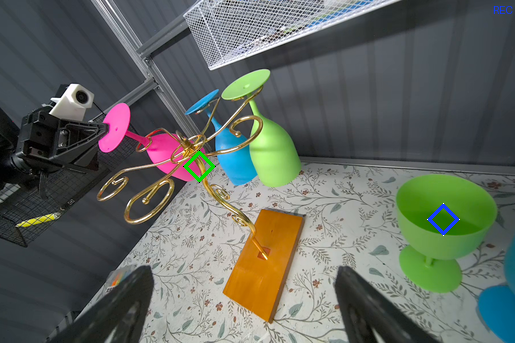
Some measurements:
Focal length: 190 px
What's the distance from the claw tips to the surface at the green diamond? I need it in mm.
212 millimetres
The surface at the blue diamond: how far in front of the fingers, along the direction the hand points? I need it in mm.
143 millimetres
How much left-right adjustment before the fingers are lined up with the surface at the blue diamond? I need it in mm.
right 280 millimetres
